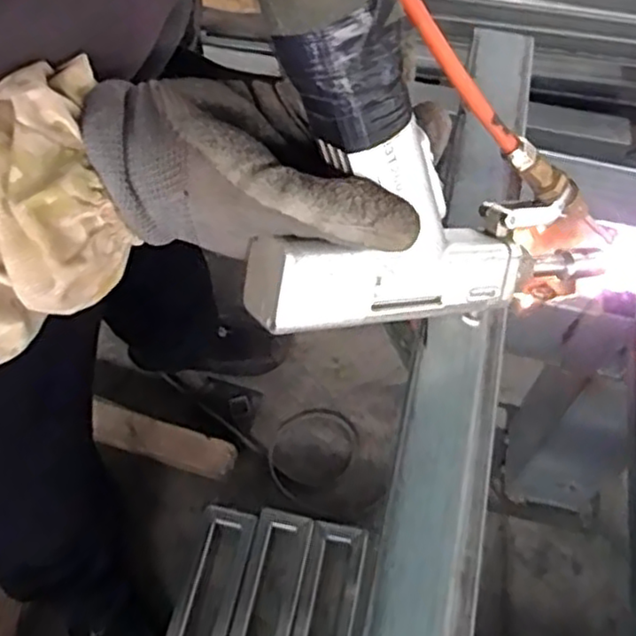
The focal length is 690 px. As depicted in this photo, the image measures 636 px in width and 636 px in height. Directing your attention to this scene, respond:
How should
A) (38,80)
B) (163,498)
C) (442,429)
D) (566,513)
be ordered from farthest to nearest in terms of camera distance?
(163,498) → (566,513) → (442,429) → (38,80)

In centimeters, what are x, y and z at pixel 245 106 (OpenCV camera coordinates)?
(-3.2, -9.5, 30.1)

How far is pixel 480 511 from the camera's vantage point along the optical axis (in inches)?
12.94

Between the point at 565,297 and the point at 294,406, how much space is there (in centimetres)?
90.0

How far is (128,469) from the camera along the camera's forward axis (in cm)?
121.8

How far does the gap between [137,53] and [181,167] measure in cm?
11.4

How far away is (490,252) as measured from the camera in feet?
1.08

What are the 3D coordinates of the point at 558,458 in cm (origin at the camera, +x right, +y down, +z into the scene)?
(22.4, 12.6, 65.3)

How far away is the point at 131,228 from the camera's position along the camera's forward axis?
0.938 feet

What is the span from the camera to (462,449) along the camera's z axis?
34.1 cm

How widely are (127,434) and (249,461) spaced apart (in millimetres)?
208

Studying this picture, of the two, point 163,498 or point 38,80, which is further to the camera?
point 163,498

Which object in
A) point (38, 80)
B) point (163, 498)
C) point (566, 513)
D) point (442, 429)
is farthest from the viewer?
point (163, 498)

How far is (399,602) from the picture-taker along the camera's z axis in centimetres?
31.1

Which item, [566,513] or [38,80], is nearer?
[38,80]

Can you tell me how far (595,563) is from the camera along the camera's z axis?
1161mm

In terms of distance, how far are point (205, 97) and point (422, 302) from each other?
0.436ft

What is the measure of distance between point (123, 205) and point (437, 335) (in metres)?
0.18

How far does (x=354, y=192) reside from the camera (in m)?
0.27

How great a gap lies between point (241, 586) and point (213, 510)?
11.4 cm

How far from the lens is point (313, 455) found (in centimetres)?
123.7

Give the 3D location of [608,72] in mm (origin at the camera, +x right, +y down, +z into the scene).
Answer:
(669, -567, 1492)
